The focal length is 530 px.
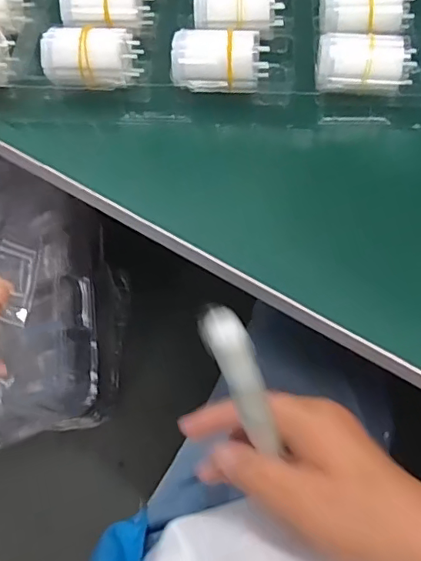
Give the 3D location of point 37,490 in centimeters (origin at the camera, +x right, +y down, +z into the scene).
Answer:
(-27.9, 33.8, 89.0)

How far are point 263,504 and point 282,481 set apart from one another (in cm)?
1.8

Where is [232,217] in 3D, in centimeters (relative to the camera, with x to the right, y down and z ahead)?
(1.8, -5.2, 43.2)

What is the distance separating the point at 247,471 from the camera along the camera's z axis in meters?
0.288

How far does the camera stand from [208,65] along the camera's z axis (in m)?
0.350

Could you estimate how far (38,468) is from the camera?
893mm

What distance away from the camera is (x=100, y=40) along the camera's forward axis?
1.158 ft

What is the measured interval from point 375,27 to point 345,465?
29.9 centimetres

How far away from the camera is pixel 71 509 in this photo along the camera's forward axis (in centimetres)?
89.3

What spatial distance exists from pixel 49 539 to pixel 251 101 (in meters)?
0.792

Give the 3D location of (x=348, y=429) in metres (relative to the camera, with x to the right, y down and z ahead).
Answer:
(0.073, 0.079, 0.285)

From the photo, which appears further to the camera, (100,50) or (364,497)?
(100,50)

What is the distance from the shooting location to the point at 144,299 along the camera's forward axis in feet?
3.346

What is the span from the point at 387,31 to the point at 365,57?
4.9 centimetres

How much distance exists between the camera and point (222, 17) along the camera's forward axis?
14.66 inches

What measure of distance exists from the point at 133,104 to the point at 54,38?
0.220 ft

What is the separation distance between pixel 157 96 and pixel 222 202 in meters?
0.096

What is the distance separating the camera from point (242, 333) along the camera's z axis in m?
0.238

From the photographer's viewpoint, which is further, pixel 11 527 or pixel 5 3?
pixel 11 527

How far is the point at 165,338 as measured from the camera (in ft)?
3.382

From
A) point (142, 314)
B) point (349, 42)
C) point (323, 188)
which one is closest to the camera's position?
point (349, 42)

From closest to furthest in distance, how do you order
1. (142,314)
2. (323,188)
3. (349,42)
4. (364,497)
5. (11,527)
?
(364,497)
(349,42)
(323,188)
(11,527)
(142,314)
